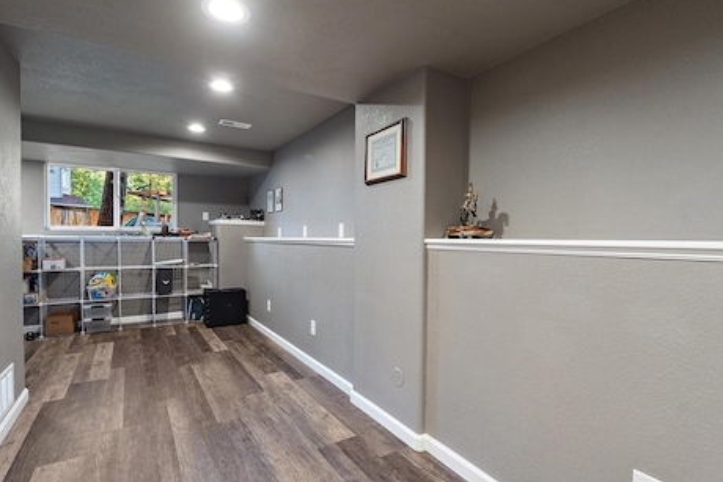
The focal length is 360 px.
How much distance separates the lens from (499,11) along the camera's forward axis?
149 cm

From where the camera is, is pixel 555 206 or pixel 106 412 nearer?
pixel 555 206

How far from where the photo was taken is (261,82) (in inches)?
87.0

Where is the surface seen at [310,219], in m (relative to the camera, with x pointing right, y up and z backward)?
(-0.53, 0.22, -3.75)

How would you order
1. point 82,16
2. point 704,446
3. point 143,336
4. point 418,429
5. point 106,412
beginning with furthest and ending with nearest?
point 143,336, point 106,412, point 418,429, point 82,16, point 704,446

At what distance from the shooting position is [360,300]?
2.41m

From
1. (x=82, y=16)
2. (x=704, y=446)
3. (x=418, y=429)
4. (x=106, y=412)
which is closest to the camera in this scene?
(x=704, y=446)

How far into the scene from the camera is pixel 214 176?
5477 millimetres

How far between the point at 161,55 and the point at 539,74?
1.89 m

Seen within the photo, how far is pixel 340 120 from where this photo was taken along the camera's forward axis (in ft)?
10.7

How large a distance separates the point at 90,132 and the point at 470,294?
412 cm

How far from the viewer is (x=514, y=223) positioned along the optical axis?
6.00 ft

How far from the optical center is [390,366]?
2155 millimetres

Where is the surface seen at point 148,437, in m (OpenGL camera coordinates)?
(-1.22, -1.13, -2.03)

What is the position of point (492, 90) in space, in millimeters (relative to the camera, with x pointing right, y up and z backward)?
(708, 807, -1951)

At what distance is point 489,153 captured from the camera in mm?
1966

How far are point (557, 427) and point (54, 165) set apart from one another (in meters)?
5.84

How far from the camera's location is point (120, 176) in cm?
494

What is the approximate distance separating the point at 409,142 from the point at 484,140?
41 cm

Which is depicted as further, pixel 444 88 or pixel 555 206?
pixel 444 88

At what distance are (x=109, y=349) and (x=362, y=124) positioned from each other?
3434mm

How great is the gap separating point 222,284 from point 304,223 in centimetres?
181

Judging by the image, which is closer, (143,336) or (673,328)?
(673,328)
